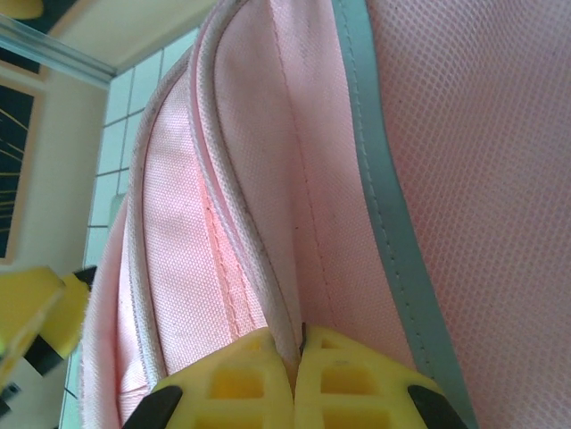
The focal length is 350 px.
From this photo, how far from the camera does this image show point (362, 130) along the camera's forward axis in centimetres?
10.5

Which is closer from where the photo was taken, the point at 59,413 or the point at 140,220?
the point at 140,220

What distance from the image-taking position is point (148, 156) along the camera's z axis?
4.92 inches

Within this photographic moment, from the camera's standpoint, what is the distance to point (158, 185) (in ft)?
0.40

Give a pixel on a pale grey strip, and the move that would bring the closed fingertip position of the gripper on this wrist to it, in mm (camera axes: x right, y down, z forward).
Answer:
[384, 206], offset (26, -38, 8)

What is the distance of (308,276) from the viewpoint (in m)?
0.10

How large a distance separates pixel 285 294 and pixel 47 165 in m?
0.76

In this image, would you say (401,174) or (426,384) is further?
(401,174)

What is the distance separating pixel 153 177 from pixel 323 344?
0.269 ft

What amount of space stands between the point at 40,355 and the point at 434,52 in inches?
11.23

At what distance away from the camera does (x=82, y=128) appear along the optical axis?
71.8cm

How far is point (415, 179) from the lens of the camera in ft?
0.33

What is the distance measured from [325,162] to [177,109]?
0.06 meters

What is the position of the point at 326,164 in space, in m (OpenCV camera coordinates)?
(0.013, -0.017, 0.109)

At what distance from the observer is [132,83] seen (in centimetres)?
64.1

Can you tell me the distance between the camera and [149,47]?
0.61 metres

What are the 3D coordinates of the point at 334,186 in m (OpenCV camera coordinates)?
(0.015, -0.010, 0.108)

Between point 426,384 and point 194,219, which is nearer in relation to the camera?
point 426,384
